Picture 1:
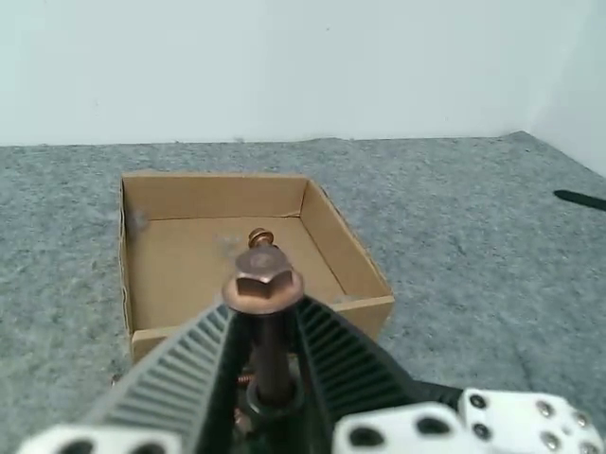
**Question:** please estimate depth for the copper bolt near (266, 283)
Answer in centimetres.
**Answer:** 10.9 cm

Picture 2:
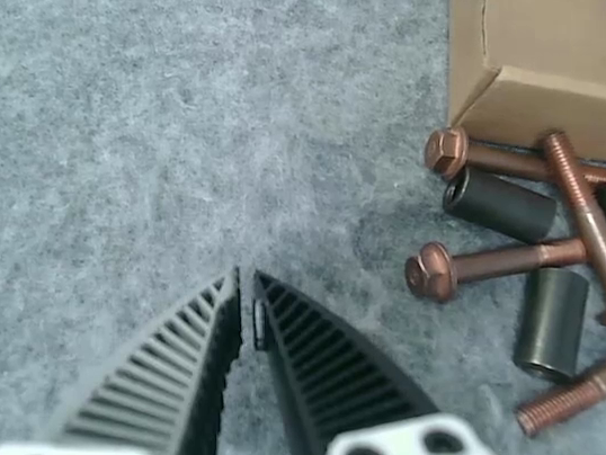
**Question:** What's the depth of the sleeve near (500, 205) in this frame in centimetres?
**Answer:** 16.6 cm

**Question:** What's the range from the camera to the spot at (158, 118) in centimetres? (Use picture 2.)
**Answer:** 17.9 cm

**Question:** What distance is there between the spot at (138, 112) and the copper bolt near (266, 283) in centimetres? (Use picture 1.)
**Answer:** 46.9 cm

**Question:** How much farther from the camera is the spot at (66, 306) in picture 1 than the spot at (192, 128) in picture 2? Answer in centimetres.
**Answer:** 13.6 cm

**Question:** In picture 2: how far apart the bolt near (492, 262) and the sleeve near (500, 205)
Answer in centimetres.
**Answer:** 1.9 cm

